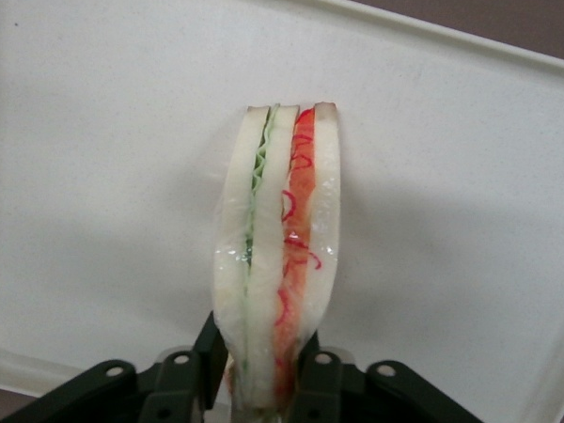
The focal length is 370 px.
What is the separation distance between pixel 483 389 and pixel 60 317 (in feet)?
0.892

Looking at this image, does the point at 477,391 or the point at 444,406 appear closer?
the point at 444,406

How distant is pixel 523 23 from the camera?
17.5cm

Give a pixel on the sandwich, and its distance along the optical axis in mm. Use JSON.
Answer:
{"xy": [276, 263], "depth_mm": 128}

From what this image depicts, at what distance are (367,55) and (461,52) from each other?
47 millimetres

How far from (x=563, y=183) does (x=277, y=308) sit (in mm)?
174

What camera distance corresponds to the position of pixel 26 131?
8.08 inches

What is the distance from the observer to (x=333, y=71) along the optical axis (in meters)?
0.187

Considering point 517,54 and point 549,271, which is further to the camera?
point 549,271

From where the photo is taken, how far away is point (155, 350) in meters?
0.235

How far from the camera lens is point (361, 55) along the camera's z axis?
184 millimetres

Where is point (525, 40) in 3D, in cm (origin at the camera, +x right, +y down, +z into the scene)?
(12.1, -8.5, 17.7)

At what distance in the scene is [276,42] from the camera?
0.607 ft

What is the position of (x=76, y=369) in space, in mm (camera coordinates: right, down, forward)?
(-136, 105, 242)

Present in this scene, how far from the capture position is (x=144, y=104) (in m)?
0.197

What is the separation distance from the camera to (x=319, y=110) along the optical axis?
0.181m

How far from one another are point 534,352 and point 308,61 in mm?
216

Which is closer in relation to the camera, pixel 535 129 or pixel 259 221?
pixel 259 221
